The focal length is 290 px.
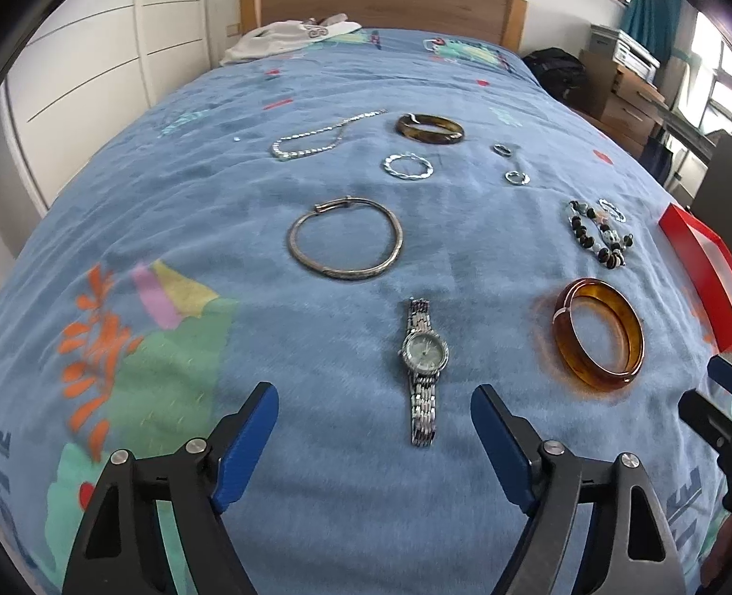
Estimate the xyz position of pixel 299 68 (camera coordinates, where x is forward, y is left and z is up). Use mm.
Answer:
(556, 170, 575)

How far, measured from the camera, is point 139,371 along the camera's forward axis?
122 millimetres

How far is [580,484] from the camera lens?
0.05 meters

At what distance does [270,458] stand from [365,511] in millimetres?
45

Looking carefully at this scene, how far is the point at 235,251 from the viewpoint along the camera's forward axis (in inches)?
6.68

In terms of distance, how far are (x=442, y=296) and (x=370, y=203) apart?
0.09m

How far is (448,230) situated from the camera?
18.4cm

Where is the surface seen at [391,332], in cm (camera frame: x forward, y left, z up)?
(14.3, -1.3, -1.7)

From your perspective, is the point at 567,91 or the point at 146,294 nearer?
the point at 146,294

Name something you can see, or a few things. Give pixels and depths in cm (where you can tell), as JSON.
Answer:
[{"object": "amber bangle", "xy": [599, 333]}, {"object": "dark bangle", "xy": [429, 129]}, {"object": "blue bedspread", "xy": [320, 269], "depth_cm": 16.2}, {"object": "white garment", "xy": [292, 36]}, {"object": "twisted silver ring", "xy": [409, 165]}, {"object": "silver bangle", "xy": [345, 243]}]

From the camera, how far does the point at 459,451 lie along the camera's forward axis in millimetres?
109

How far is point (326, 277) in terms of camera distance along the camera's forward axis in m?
0.16

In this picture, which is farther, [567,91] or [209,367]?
[567,91]

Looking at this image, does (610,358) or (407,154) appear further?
(407,154)

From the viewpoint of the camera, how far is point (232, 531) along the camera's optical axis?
0.08m

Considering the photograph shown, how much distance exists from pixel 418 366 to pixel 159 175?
1.014 feet

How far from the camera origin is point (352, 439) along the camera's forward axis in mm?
113

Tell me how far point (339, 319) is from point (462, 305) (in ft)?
0.21
